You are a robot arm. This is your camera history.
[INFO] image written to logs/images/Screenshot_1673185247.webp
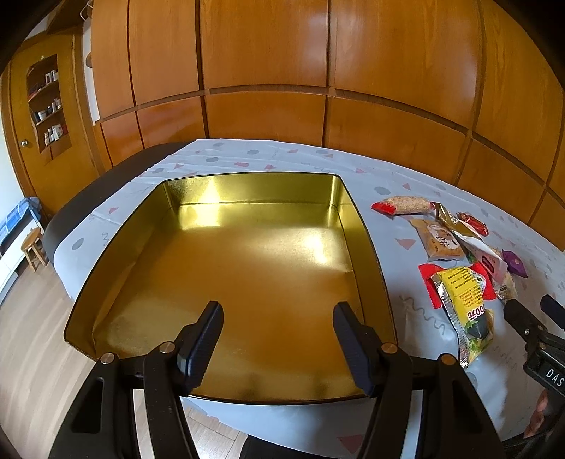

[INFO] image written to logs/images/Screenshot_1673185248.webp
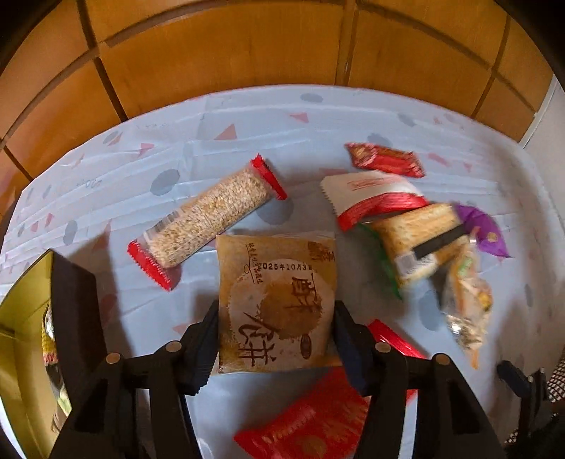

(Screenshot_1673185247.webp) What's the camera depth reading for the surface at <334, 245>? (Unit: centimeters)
Around 25.8 centimeters.
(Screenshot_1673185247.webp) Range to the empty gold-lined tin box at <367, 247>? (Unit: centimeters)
Around 19.1 centimeters.
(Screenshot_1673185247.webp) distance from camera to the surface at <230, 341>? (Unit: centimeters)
Around 17.6 centimeters.
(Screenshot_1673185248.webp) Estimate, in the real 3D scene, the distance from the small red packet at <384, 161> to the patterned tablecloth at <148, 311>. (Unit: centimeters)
Around 22.2 centimeters.
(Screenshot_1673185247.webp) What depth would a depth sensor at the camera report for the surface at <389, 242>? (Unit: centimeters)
Around 25.9 centimeters.
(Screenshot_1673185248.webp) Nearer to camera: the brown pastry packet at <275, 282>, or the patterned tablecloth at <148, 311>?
The brown pastry packet.
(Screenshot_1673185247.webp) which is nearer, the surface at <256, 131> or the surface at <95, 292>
The surface at <95, 292>.
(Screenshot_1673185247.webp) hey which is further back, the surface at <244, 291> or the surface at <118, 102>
The surface at <118, 102>.
